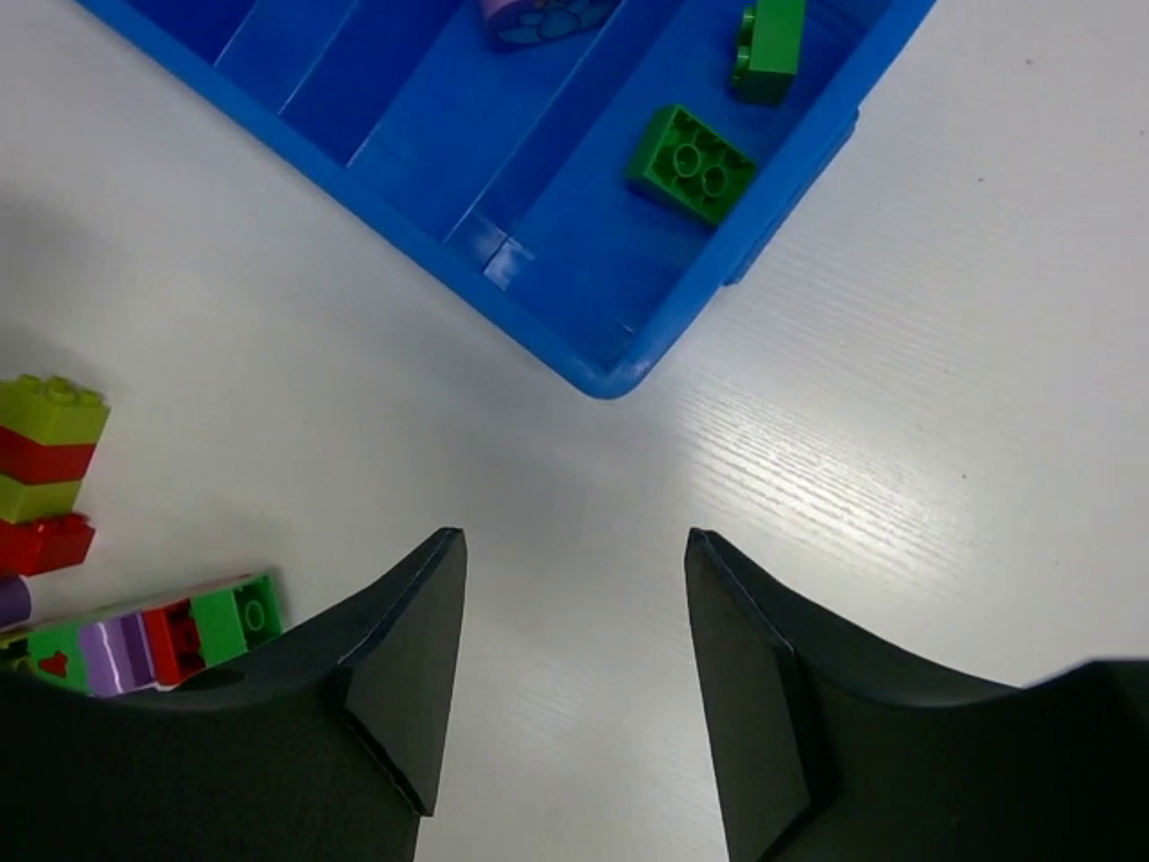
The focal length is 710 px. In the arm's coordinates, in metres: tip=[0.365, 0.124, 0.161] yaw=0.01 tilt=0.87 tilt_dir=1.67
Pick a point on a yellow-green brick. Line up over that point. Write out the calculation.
Yellow-green brick: at (54, 412)
Spot straight below the gripper: (616, 492)
Offset right in the picture ~ -0.249 m
Offset up in the picture ~ 0.037 m
Picture right, in the arm's axes = (cos(yaw), sin(yaw)) = (cos(0.01), sin(0.01)) = (1.000, 0.010)
Picture up, in the arm's axes = (-sin(yaw), cos(yaw)) = (-0.010, 1.000)
Move = offset right * picture right + offset up * picture up = -0.249 * (1.000, 0.010) + 0.037 * (-0.010, 1.000) = (-0.249, 0.035) m
Target = tip + move = (0.365, 0.124) + (-0.249, 0.035) = (0.116, 0.159) m
Distance to move = sqrt((-0.249)**2 + 0.035**2) = 0.251 m
Already lined up (within 0.02 m)? 0.251 >= 0.02, so no
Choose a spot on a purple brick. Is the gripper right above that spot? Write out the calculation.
Purple brick: at (114, 645)
Spot straight below the gripper: (616, 492)
Offset right in the picture ~ -0.201 m
Offset up in the picture ~ -0.058 m
Picture right, in the arm's axes = (cos(yaw), sin(yaw)) = (cos(0.01), sin(0.01)) = (1.000, 0.010)
Picture up, in the arm's axes = (-sin(yaw), cos(yaw)) = (-0.010, 1.000)
Move = offset right * picture right + offset up * picture up = -0.201 * (1.000, 0.010) + (-0.058) * (-0.010, 1.000) = (-0.200, -0.060) m
Target = tip + move = (0.365, 0.124) + (-0.200, -0.060) = (0.165, 0.064) m
Distance to move = sqrt((-0.200)**2 + (-0.060)**2) = 0.209 m
Lined up (within 0.02 m)? 0.209 >= 0.02, so no
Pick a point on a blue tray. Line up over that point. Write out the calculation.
Blue tray: at (480, 157)
Spot straight below the gripper: (616, 492)
Offset right in the picture ~ -0.060 m
Offset up in the picture ~ 0.153 m
Picture right, in the arm's axes = (cos(yaw), sin(yaw)) = (cos(0.01), sin(0.01)) = (1.000, 0.010)
Picture up, in the arm's axes = (-sin(yaw), cos(yaw)) = (-0.010, 1.000)
Move = offset right * picture right + offset up * picture up = -0.060 * (1.000, 0.010) + 0.153 * (-0.010, 1.000) = (-0.062, 0.152) m
Target = tip + move = (0.365, 0.124) + (-0.062, 0.152) = (0.303, 0.276) m
Distance to move = sqrt((-0.062)**2 + 0.152**2) = 0.164 m
Already lined up (within 0.02 m)? 0.164 >= 0.02, so no
